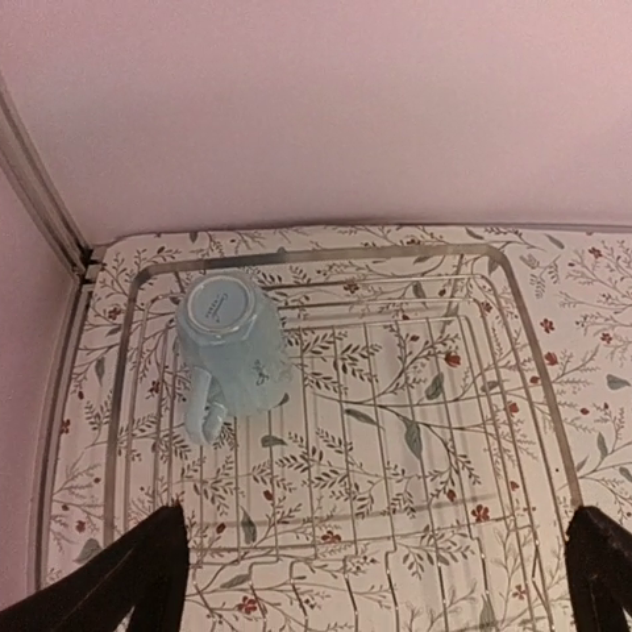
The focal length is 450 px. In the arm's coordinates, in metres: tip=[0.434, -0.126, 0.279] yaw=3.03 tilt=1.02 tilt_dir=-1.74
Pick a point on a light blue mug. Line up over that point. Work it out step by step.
Light blue mug: at (227, 319)
Going straight down, the gripper lands at: (347, 558)
Offset right in the image: about -0.085 m
Offset up in the image: about 0.139 m
Image right, in the arm's axes = (cos(yaw), sin(yaw)) = (cos(3.03), sin(3.03)) = (-0.994, 0.111)
Image up, in the arm's axes = (-sin(yaw), cos(yaw)) = (-0.111, -0.994)
Move = offset right * image right + offset up * image up = -0.085 * (-0.994, 0.111) + 0.139 * (-0.111, -0.994) = (0.069, -0.148) m
New position = tip + move = (0.434, -0.126) + (0.069, -0.148) = (0.503, -0.274) m
Distance to move = sqrt(0.069^2 + (-0.148)^2) = 0.163 m
Already lined up (within 0.02 m)? 0.163 >= 0.02, so no
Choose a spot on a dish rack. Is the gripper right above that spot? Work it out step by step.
Dish rack: at (402, 497)
Going straight down, the gripper lands at: (347, 558)
Offset right in the image: about 0.045 m
Offset up in the image: about 0.053 m
Image right, in the arm's axes = (cos(yaw), sin(yaw)) = (cos(3.03), sin(3.03)) = (-0.994, 0.111)
Image up, in the arm's axes = (-sin(yaw), cos(yaw)) = (-0.111, -0.994)
Move = offset right * image right + offset up * image up = 0.045 * (-0.994, 0.111) + 0.053 * (-0.111, -0.994) = (-0.051, -0.048) m
New position = tip + move = (0.434, -0.126) + (-0.051, -0.048) = (0.383, -0.174) m
Distance to move = sqrt((-0.051)^2 + (-0.048)^2) = 0.070 m
Lined up (within 0.02 m)? 0.070 >= 0.02, so no
